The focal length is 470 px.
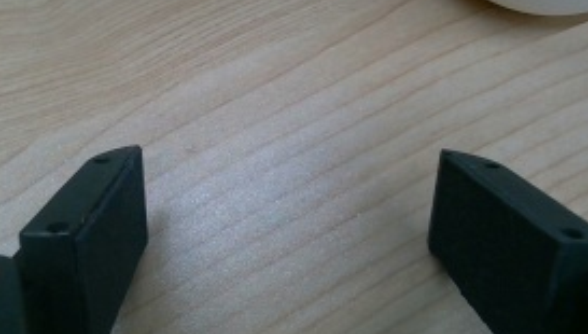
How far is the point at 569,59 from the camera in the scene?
143mm

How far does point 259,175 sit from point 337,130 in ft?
0.079

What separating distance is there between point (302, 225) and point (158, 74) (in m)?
0.057

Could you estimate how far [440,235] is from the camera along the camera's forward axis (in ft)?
0.326

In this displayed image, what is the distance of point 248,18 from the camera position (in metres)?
0.138

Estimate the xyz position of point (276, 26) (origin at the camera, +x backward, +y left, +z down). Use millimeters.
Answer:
(-137, 5, -41)

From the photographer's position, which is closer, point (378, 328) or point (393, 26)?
point (378, 328)

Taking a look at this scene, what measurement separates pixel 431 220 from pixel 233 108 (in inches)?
2.20

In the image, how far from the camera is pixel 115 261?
73 mm

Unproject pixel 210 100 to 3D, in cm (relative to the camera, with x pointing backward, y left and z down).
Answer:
(-12.3, 2.3, -1.8)

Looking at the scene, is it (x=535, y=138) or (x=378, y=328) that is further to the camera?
(x=535, y=138)

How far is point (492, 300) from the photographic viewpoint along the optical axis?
0.080 m

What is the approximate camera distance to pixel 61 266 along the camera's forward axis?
0.197ft

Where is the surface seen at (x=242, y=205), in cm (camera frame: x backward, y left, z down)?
(-11.0, 1.2, 0.9)

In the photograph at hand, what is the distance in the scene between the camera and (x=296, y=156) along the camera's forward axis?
0.118 m

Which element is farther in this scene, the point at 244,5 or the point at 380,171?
the point at 244,5

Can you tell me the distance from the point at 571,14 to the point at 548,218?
9.3 cm

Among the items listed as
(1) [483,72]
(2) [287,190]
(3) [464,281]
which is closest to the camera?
(3) [464,281]

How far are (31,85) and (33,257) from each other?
7.8 centimetres

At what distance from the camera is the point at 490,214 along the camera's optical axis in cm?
7.9

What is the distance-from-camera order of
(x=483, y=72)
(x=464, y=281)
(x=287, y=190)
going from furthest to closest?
1. (x=483, y=72)
2. (x=287, y=190)
3. (x=464, y=281)

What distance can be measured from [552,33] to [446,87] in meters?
0.042

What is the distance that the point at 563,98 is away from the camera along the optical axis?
0.444ft
